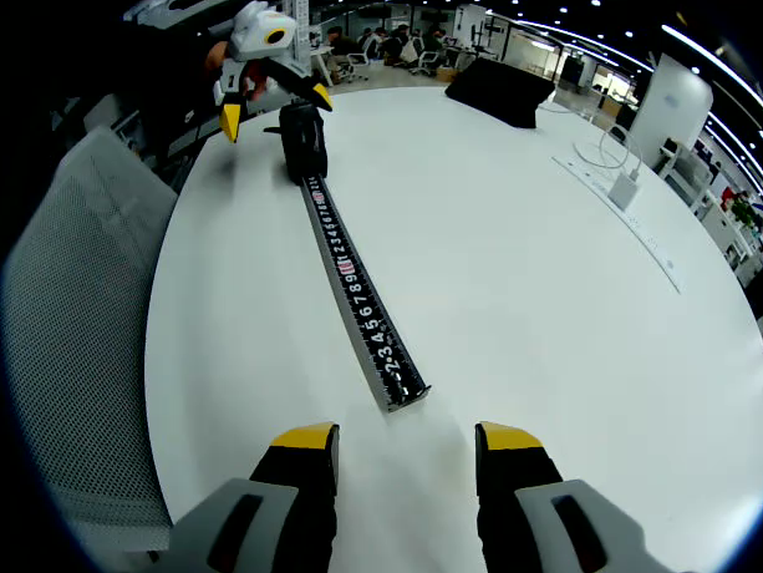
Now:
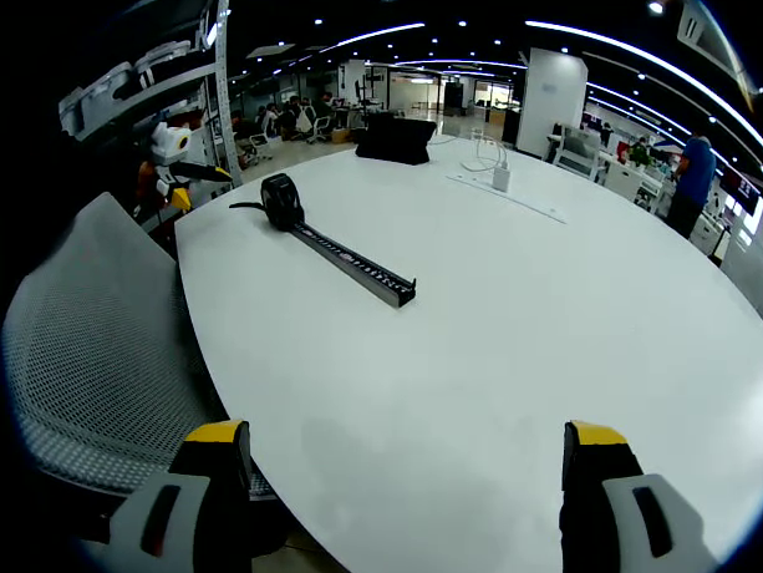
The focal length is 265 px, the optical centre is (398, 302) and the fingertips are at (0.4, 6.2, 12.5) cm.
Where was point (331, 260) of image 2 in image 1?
[320, 247]
